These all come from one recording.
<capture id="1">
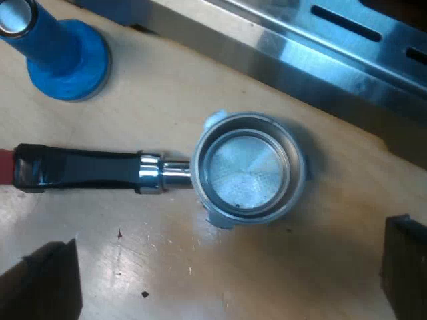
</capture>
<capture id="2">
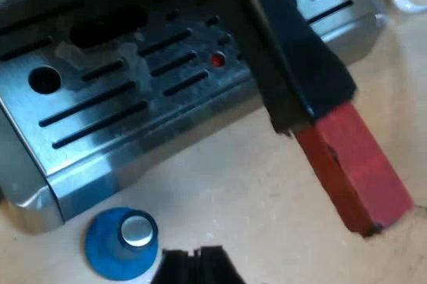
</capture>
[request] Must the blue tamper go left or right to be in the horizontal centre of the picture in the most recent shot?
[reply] Right
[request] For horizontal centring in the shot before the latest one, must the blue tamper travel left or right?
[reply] Right
